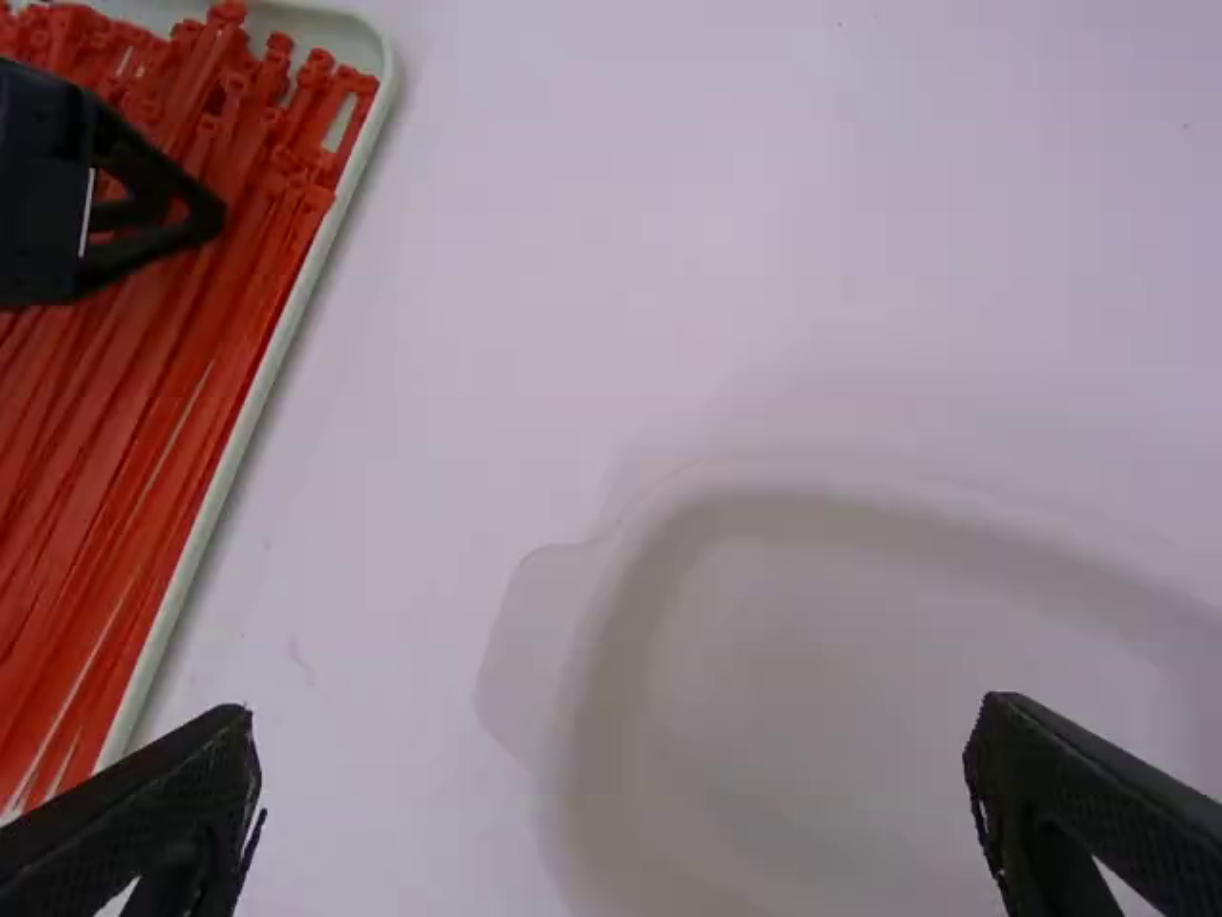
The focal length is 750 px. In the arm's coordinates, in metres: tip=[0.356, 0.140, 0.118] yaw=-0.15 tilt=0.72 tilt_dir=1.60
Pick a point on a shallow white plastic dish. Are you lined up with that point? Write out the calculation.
Shallow white plastic dish: pixel (736, 682)
Where the gripper would land if it went straight down: (693, 692)
Error right in the picture ≈ 0.014 m
Error up in the picture ≈ 0.003 m
Picture right, in the arm's axes = (cos(yaw), sin(yaw)) = (cos(-0.15), sin(-0.15)) = (0.989, -0.149)
Picture up, in the arm's axes = (-sin(yaw), cos(yaw)) = (0.149, 0.989)
Move = error right × picture right + error up × picture up = 0.014 × (0.989, -0.149) + 0.003 × (0.149, 0.989) = (0.014, 0.001) m
Goal = tip + move = (0.356, 0.140) + (0.014, 0.001) = (0.370, 0.141) m
Distance to move = √(0.014² + 0.001²) = 0.014 m
Lined up (within 0.02 m)? 0.014 < 0.02, so yes
